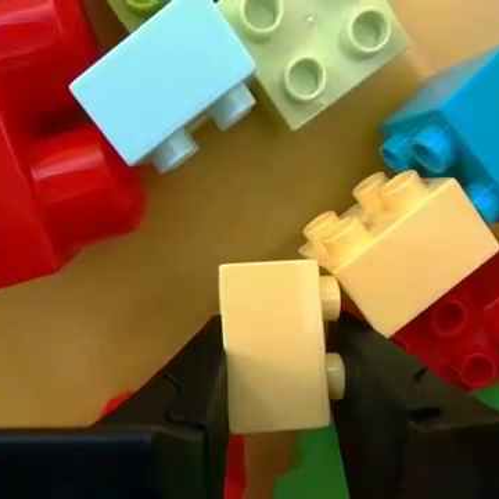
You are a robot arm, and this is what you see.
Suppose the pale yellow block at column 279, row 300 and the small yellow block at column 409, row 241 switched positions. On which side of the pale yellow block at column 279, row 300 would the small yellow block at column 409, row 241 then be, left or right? left
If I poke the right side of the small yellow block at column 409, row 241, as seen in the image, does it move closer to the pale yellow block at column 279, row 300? yes
